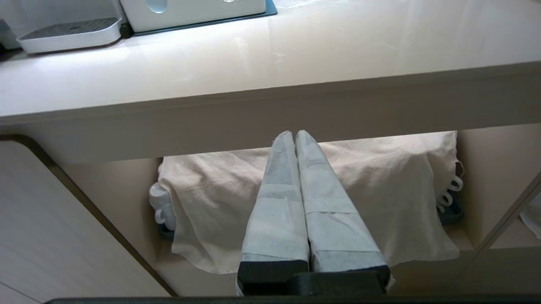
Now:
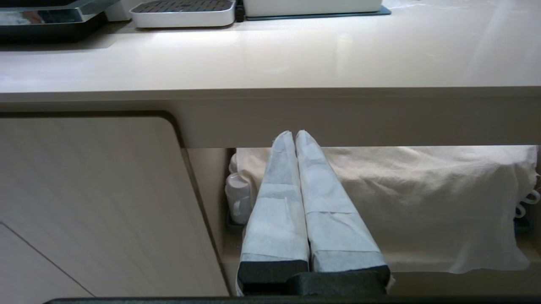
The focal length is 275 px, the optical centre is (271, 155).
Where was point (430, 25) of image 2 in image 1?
[305, 22]
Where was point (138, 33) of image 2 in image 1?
[27, 58]
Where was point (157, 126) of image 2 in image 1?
[14, 149]
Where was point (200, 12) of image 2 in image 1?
[80, 34]
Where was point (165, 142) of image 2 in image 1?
[29, 162]
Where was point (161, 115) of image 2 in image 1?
[14, 139]
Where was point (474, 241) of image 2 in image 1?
[398, 233]
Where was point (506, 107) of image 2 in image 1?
[336, 102]
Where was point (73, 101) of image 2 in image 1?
out of view
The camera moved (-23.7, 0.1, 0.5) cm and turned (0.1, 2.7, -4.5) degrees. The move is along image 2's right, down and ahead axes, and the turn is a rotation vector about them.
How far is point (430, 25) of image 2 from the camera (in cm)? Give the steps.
Same point in image 1: (305, 22)
Lens distortion: small
With the camera's turn undone = (305, 22) rotated by (-0.1, -2.7, 4.5) degrees = (302, 26)
Disparity in x = 302 - 430 = -128 px
Pixels from centre = 302 - 271 = 31 px
Depth = (focal length · move right - pixels from centre · move ahead) / disparity = (275 · (-23.7) - 31 · 0.5) / (-128) = (-6517.5 - 15.5) / (-128) = -6533 / (-128) = 51.0 cm
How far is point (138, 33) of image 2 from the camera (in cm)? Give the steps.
Same point in image 1: (27, 58)
Lens distortion: small
With the camera's turn undone = (27, 58) rotated by (-0.1, -2.7, 4.5) degrees = (12, 34)
Disparity in x = 12 - 138 = -126 px
Pixels from centre = 12 - 271 = -259 px
Depth = (focal length · move right - pixels from centre · move ahead) / disparity = (275 · (-23.7) - (-259) · 0.5) / (-126) = (-6517.5 - (-129.5)) / (-126) = -6388 / (-126) = 50.7 cm
